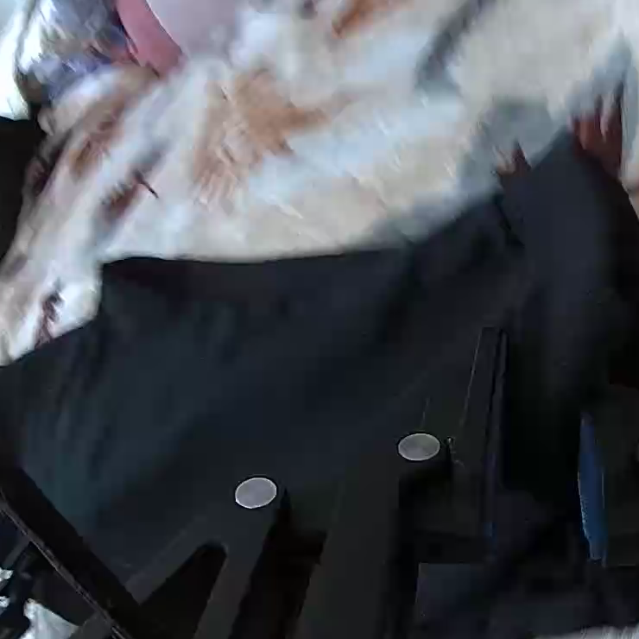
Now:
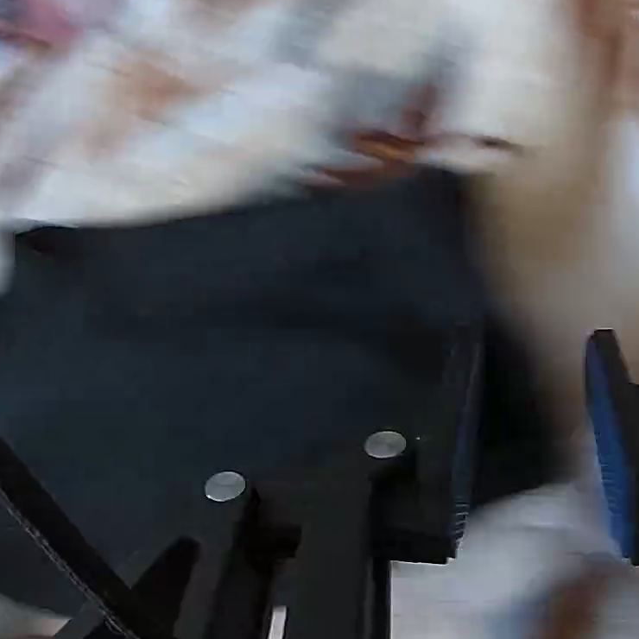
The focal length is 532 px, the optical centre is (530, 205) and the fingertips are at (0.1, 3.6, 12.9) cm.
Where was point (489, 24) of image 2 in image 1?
out of view
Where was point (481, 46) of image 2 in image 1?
out of view
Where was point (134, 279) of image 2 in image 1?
[239, 315]
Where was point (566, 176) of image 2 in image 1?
out of view
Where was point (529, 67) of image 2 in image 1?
out of view
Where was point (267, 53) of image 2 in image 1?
[401, 80]
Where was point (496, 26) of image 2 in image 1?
out of view
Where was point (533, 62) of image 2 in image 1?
out of view
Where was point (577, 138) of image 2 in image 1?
out of view
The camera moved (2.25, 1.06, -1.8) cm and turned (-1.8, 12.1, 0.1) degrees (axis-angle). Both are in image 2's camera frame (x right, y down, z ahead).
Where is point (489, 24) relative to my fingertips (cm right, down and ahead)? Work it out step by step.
Same point in image 1: out of view, so can't triangulate
Depth ≈ 21.0 cm
Right of the camera ≈ -1.7 cm
Down from the camera ≈ -7.5 cm
Offset = (right, down, depth) - fingertips = (-1.7, -7.5, 21.0) - (0.1, 3.6, 12.9) = (-1.8, -11.1, 8.1) cm
Between the fingers? no
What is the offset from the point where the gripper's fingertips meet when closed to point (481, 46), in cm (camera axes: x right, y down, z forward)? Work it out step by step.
Same point in image 1: out of view, so can't triangulate
Depth ≈ 20.7 cm
Right of the camera ≈ -2.0 cm
Down from the camera ≈ -6.4 cm
Offset = (right, down, depth) - fingertips = (-2.0, -6.4, 20.7) - (0.1, 3.6, 12.9) = (-2.1, -10.0, 7.8) cm
Between the fingers? no
